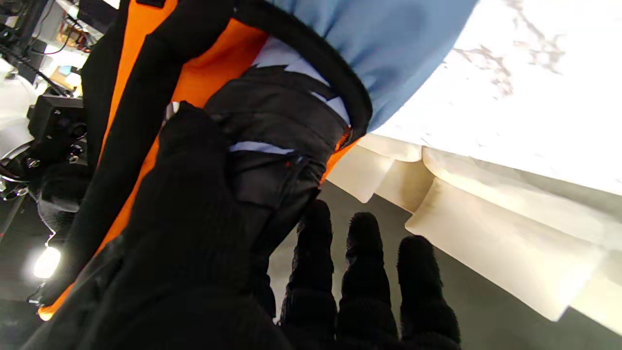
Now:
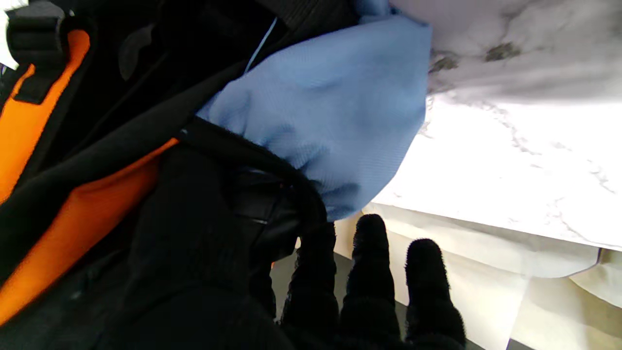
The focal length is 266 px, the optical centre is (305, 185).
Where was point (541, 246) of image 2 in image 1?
out of view
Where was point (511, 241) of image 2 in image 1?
[598, 210]
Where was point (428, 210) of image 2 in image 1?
[513, 165]
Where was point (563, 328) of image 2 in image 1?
out of view
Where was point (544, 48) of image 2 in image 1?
out of view
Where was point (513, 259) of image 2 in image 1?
[595, 230]
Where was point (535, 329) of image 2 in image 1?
[601, 302]
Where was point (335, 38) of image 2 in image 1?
out of view
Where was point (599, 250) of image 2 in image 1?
out of view
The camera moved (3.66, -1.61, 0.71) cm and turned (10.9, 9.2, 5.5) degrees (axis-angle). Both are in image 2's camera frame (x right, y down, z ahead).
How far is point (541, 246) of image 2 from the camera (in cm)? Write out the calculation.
Match in image 1: out of view, so can't triangulate
Depth by eye ≈ 44.8 cm
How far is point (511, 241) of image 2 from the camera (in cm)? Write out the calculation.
Match in image 1: (598, 210)
Lens distortion: too large to triangulate
Depth by eye ≈ 47.6 cm
